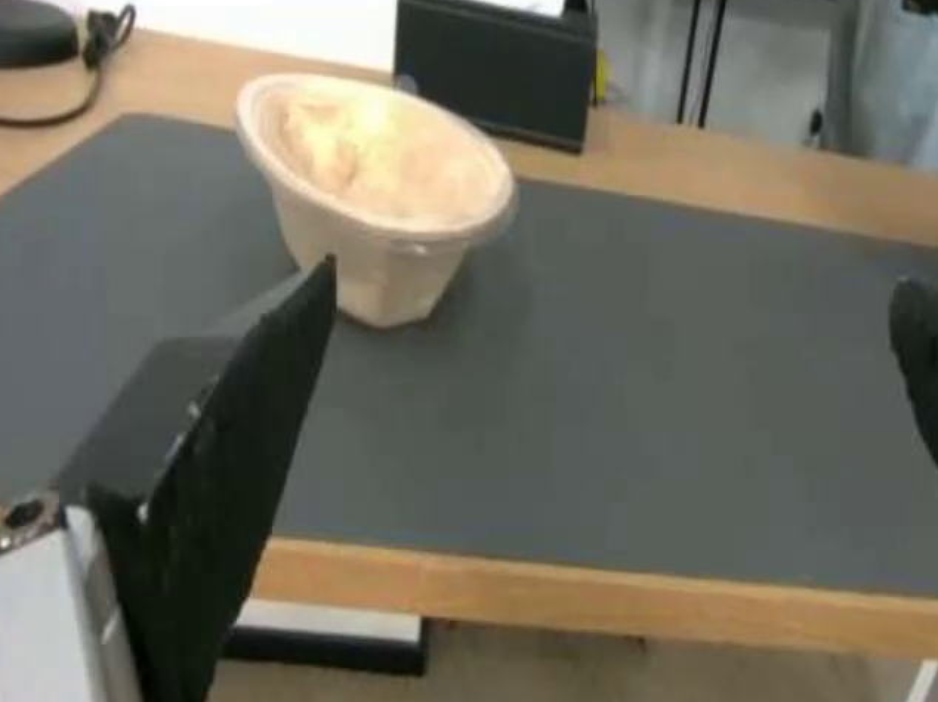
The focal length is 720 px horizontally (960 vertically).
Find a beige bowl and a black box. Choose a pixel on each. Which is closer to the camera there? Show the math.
Beige bowl: at (386, 181), depth ≈ 48.9 cm
Black box: at (514, 70), depth ≈ 71.9 cm
Compare the depths: 48.9 < 71.9
Answer: beige bowl
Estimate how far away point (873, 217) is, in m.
0.75
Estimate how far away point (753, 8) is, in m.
3.33
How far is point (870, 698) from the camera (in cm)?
136.8
